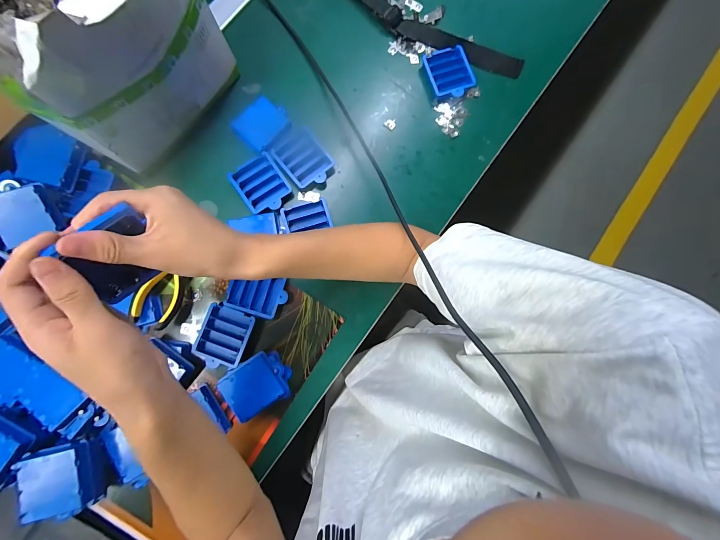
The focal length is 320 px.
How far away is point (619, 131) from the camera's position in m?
1.33

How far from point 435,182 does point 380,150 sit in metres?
0.10

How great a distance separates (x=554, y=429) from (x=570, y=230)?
1.48m

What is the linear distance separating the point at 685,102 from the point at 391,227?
1925 millimetres

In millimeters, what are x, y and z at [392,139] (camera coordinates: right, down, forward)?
(49, -198, 488)

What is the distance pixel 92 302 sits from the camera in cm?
22.1

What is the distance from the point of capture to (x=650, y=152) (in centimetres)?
144.5

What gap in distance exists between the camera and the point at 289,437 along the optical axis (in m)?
0.44

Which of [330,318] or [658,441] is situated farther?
[330,318]

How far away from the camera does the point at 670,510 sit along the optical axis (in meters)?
0.13

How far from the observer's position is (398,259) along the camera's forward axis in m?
0.38

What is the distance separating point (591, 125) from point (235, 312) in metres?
1.63

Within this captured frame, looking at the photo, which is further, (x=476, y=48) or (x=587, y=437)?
(x=476, y=48)

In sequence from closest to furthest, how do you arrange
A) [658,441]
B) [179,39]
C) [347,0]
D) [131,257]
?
[658,441] < [131,257] < [179,39] < [347,0]

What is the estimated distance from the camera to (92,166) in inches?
16.89

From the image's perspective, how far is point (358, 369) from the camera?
49.5 centimetres

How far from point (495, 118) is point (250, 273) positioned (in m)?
0.45

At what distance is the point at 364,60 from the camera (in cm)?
49.7

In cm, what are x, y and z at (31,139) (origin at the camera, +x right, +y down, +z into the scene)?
(-42.6, -16.9, 41.8)

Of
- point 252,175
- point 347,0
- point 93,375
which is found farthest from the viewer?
point 347,0

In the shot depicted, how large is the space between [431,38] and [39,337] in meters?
0.59

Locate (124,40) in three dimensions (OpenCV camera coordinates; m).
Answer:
(-0.212, -0.206, 0.289)

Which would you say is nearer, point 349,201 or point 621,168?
point 349,201
